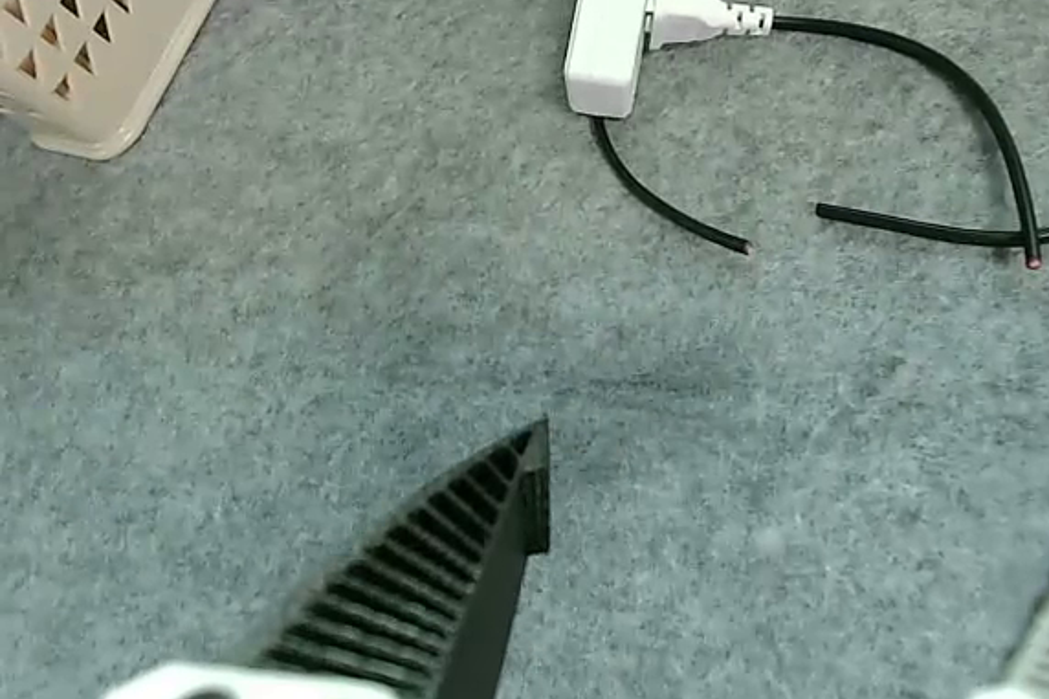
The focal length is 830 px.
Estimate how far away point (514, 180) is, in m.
0.278
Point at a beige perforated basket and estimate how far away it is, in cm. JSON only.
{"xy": [92, 10], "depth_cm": 32.8}
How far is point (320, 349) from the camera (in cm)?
27.7
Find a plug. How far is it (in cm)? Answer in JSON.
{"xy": [695, 10], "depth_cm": 25.3}
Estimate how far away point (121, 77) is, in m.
0.346
